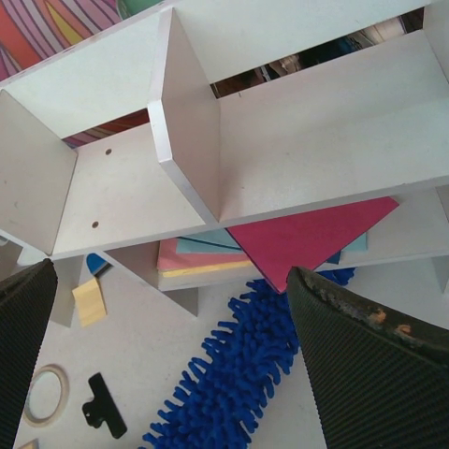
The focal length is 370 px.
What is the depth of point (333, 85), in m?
0.32
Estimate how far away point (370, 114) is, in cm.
29.0
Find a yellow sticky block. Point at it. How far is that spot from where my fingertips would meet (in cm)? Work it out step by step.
Where the fingertips would meet: pixel (171, 271), depth ~ 14.9 cm
Yellow sticky block: pixel (87, 294), depth ~ 66.4 cm
Forward = object depth - fingertip depth = 66.4 - 14.9 = 51.5 cm
Right of the fingertips ~ -15.5 cm
Down from the fingertips ~ 10.0 cm
Straight-line distance = sqrt(forward**2 + right**2 + down**2) = sqrt(51.5**2 + (-15.5)**2 + 10.0**2) = 54.7 cm
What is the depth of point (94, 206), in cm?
39.2
